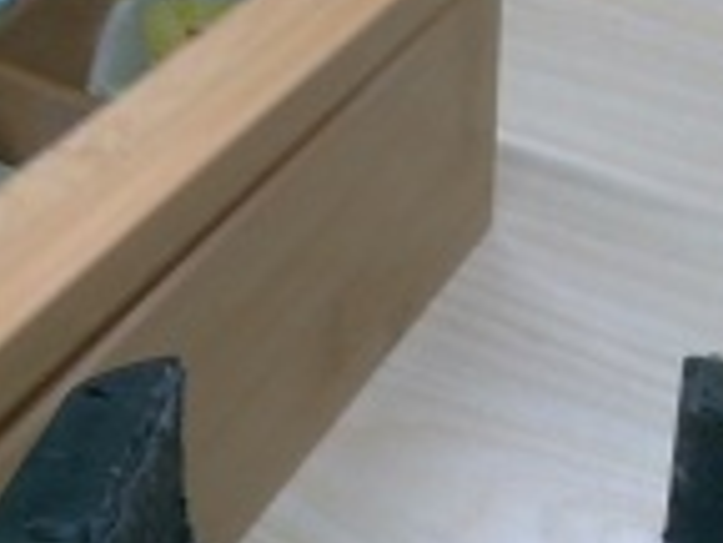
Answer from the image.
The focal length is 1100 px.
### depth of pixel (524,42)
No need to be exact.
Roughly 34 cm from the viewpoint.

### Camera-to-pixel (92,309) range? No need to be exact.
Its depth is about 15 cm.

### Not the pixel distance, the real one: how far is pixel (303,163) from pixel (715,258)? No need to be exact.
The distance is about 13 cm.

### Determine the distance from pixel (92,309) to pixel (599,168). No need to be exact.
roughly 18 cm

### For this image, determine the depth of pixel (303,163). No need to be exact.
Depth: 19 cm.

